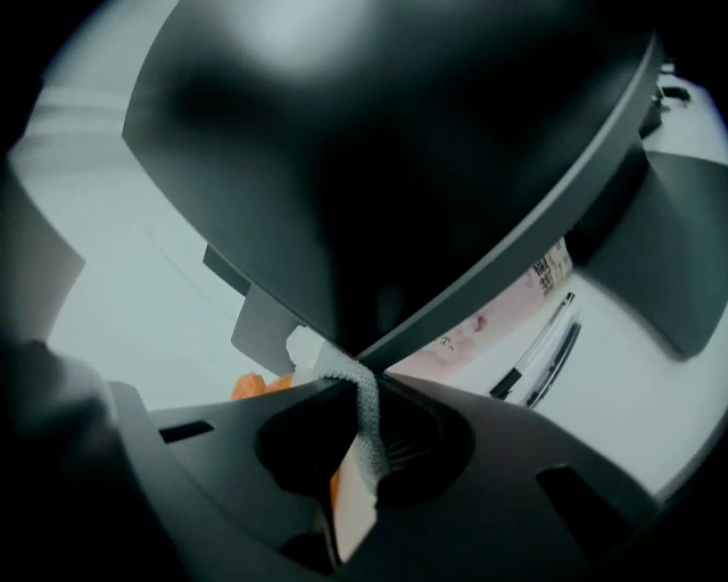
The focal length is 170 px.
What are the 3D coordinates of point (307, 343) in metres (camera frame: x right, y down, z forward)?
(-0.079, 0.072, 0.212)

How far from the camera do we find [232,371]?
453mm

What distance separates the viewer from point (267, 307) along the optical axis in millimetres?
235

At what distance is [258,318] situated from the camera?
248 millimetres

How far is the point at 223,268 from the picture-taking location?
34.9cm

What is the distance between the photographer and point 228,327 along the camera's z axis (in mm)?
542

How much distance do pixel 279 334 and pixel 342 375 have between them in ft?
0.698

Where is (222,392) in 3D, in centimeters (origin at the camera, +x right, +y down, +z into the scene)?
(-44.1, 31.5, 38.2)

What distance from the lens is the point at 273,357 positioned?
0.970 feet

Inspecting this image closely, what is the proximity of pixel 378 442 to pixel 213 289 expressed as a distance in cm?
84.4

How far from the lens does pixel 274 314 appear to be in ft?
0.785

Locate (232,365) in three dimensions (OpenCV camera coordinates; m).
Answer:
(-0.456, 0.258, 0.465)

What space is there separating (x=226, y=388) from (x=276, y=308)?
44.6cm

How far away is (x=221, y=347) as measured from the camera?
18.74 inches

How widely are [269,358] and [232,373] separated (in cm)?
32.2

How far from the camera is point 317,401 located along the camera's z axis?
0.070 metres

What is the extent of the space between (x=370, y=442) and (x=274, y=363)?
295mm
